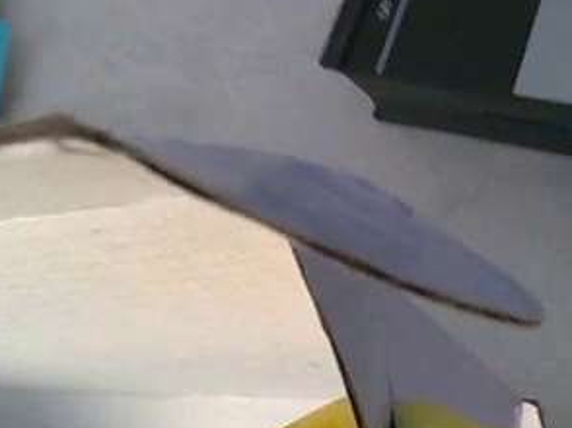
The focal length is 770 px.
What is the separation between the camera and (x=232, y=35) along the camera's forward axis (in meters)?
0.30

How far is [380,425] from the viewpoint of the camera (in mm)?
81

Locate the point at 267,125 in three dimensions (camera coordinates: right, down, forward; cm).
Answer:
(-0.6, -3.2, 27.7)

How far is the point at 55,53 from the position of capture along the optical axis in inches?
13.73

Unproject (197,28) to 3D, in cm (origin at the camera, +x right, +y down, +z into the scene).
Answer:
(-3.5, -7.5, 31.0)

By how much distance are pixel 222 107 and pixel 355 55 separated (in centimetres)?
8.5

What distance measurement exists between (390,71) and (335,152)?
0.178 ft

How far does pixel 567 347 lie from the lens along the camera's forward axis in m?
0.20

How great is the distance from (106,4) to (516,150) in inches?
7.96

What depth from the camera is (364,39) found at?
8.54 inches

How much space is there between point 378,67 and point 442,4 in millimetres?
25

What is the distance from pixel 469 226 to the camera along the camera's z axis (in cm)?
22.8

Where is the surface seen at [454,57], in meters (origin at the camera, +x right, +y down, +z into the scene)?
(0.046, -0.042, 0.201)

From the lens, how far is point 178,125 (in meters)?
0.30

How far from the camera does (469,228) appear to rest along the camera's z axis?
8.97 inches

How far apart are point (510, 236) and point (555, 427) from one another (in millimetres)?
54

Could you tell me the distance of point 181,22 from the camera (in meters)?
0.32
